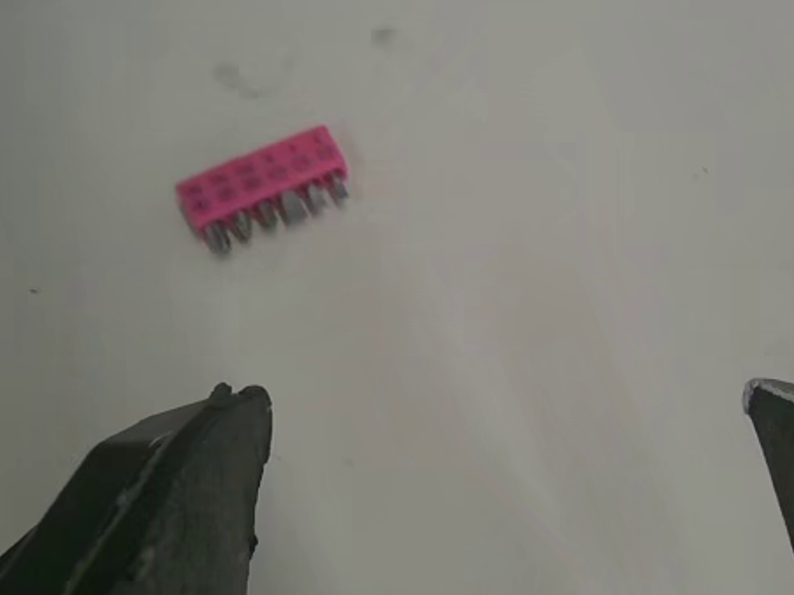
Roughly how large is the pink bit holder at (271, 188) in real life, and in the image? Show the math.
Actual size ≈ 4.8 cm
Edge pixels: (189, 223), (343, 158)
Apparent size = √((343 − 189)² + (223 − 158)²) = 167 px
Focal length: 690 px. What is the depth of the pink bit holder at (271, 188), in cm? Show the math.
Distance from the camera = focal length × actual size / apparent size = 690 × 4.8 / 167 = 19.8 cm
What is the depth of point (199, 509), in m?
0.07
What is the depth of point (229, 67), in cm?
22.3
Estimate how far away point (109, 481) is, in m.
0.06
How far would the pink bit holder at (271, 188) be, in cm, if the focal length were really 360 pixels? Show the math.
Distance from the camera = focal length × actual size / apparent size = 360 × 4.8 / 167 = 10.3 cm
